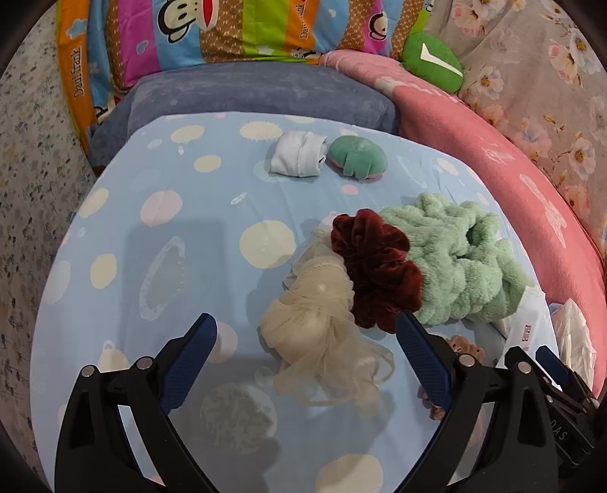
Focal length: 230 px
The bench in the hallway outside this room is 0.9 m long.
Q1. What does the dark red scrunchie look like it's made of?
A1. It seems to be made of a soft, velvet-like fabric.

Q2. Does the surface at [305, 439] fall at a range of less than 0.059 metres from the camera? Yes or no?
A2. No.

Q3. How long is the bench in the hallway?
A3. The hallway bench is 0.9 m long.

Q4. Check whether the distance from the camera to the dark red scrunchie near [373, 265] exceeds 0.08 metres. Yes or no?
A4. Yes.

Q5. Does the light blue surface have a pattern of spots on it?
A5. Yes, the light blue surface has pale spots on it.

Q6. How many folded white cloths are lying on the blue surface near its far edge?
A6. There is one folded white cloth near the far edge.

